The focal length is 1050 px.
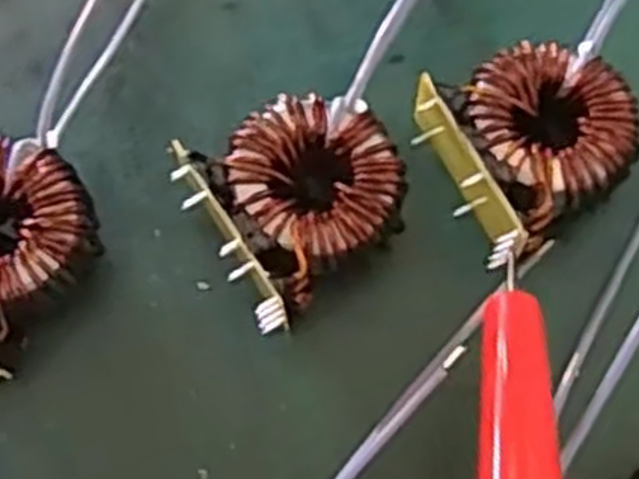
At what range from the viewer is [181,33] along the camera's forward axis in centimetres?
45.5

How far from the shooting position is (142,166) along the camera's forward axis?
1.408 feet

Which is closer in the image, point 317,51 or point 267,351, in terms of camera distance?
point 267,351

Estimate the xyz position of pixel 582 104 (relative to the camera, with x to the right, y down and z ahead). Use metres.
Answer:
(0.102, -0.052, 0.410)

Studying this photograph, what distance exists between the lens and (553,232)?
42.6 cm

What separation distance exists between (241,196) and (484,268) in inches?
4.06

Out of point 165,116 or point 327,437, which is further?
point 165,116

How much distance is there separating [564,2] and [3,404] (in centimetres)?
29.7

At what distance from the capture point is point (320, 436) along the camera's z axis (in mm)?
393

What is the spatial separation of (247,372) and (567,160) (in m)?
0.147

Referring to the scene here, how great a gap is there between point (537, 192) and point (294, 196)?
9.2cm

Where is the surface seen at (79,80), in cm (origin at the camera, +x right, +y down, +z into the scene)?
(-9.9, -6.5, 42.7)

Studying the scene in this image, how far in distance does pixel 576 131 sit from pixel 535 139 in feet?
0.053

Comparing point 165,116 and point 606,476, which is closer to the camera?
point 606,476

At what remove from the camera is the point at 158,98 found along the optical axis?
44.1cm

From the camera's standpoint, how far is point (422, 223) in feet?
1.392

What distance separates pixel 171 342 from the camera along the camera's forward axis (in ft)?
1.327

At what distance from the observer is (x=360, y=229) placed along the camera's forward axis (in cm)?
38.8

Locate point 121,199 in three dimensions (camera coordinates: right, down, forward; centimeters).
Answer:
(-8.1, -1.6, 42.4)

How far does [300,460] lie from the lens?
1.275ft
